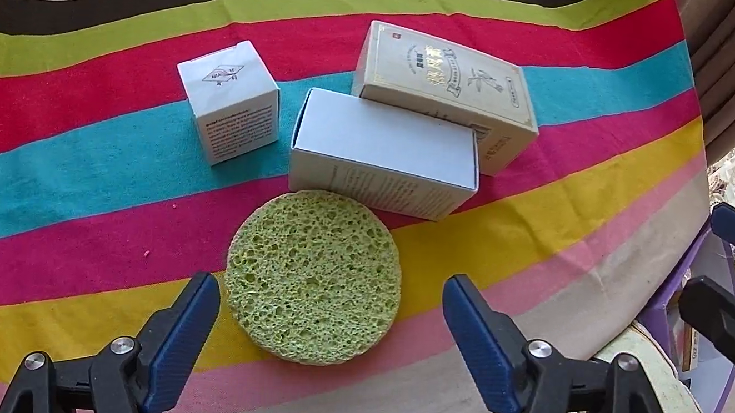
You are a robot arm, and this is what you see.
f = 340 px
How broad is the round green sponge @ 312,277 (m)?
0.075
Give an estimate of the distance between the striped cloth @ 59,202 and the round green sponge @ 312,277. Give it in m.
0.149
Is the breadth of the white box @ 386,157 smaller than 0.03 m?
no
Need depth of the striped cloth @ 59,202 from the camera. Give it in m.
0.150
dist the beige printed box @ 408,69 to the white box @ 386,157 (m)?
0.047
